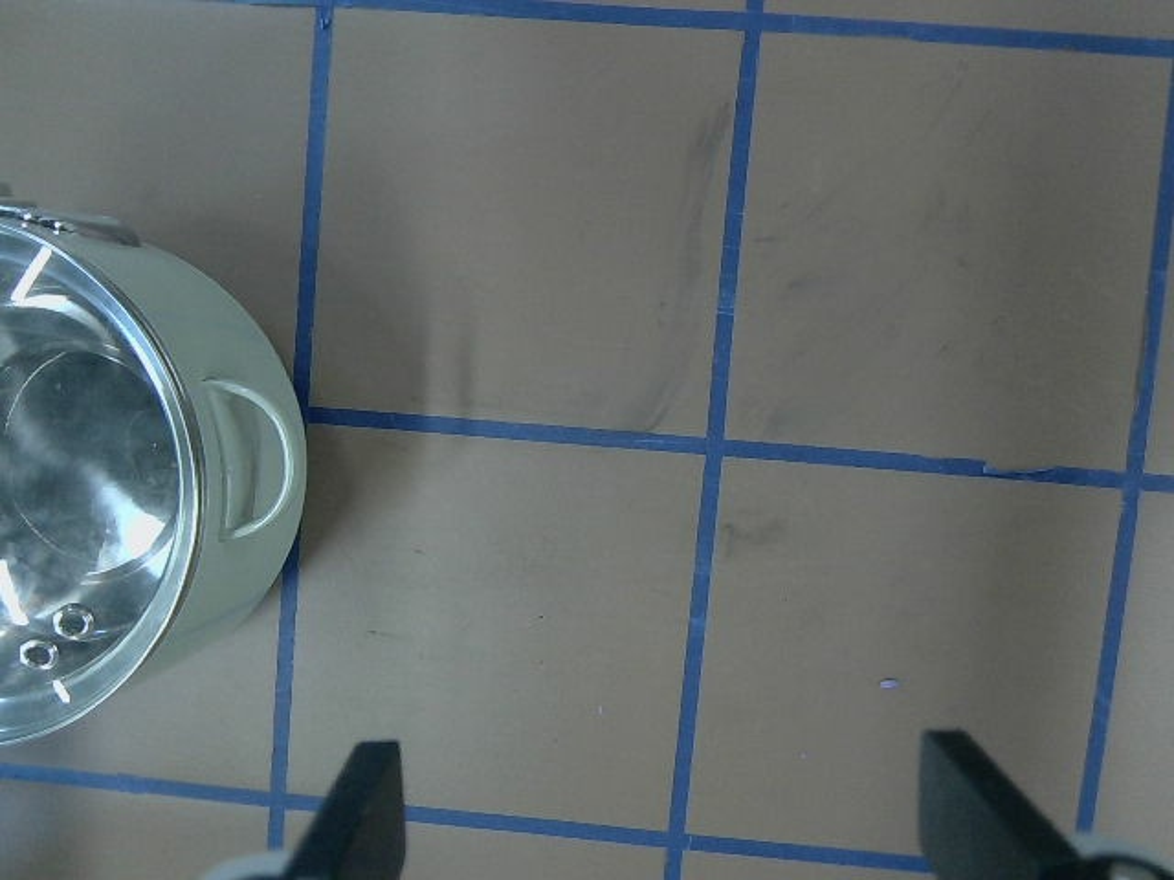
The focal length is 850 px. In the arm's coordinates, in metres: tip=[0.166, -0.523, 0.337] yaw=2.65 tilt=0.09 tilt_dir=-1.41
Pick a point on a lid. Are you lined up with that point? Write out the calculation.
Lid: pixel (96, 440)
Going straight down, the gripper lands at: (646, 526)
Gap right in the picture ≈ -0.303 m
Gap up in the picture ≈ 0.056 m
Picture right, in the arm's axes = (cos(yaw), sin(yaw)) = (cos(2.65), sin(2.65)) = (-0.882, 0.472)
Picture up, in the arm's axes = (-sin(yaw), cos(yaw)) = (-0.472, -0.882)
Move = gap right · picture right + gap up · picture up = -0.303 · (-0.882, 0.472) + 0.056 · (-0.472, -0.882) = (0.241, -0.192) m
Target = tip + move = (0.166, -0.523) + (0.241, -0.192) = (0.407, -0.715) m
Distance to move = √(0.241² + (-0.192)²) = 0.308 m
Lined up (within 0.02 m)? 0.308 ≥ 0.02, so no
